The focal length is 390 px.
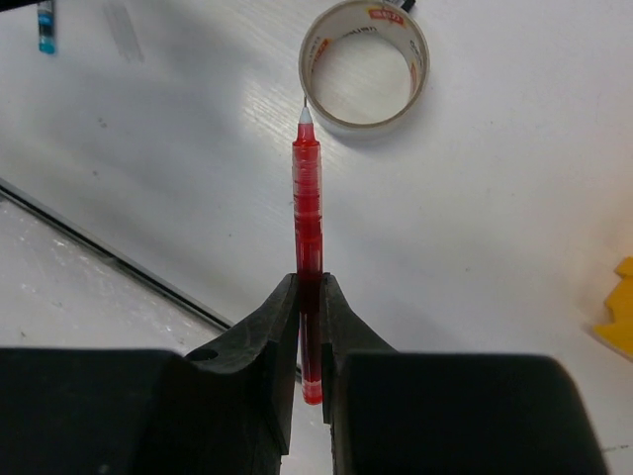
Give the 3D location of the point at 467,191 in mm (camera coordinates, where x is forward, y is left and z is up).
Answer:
(297, -109, 33)

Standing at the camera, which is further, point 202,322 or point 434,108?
point 202,322

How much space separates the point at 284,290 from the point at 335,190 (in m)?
0.186

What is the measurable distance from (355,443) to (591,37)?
0.357 metres

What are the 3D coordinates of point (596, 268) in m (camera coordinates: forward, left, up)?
(0.296, -0.210, -0.026)

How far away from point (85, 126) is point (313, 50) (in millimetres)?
192

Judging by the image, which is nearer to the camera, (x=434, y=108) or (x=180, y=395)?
(x=180, y=395)

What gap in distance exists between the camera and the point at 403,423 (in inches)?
1.20

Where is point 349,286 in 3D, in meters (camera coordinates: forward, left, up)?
(0.308, -0.019, -0.041)

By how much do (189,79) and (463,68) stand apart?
20.9 centimetres

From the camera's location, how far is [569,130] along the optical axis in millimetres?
289

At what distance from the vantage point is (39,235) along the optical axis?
31.3 centimetres

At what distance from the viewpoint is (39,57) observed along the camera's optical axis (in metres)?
0.304

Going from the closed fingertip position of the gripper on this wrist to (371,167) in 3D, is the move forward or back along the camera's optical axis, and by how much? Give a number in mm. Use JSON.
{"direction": "forward", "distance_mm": 150}

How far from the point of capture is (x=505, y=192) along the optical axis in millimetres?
295

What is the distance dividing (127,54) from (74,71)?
0.045 metres

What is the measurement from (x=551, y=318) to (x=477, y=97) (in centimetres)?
18.0

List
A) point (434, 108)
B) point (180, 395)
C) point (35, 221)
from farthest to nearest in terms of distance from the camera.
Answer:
point (35, 221), point (434, 108), point (180, 395)

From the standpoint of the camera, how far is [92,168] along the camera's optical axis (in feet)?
1.018

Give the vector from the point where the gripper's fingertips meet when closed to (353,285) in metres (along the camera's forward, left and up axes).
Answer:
(0.159, -0.028, -0.021)

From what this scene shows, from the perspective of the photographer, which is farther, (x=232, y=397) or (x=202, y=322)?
(x=202, y=322)

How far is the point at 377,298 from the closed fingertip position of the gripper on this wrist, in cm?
16.8

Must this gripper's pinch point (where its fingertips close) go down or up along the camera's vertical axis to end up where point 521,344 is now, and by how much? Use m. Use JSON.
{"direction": "down", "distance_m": 0.068}

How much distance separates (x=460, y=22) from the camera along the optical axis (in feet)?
0.938

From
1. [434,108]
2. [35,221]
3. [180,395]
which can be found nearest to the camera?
[180,395]

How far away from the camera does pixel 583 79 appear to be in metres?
0.285

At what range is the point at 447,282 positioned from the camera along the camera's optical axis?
0.996 feet
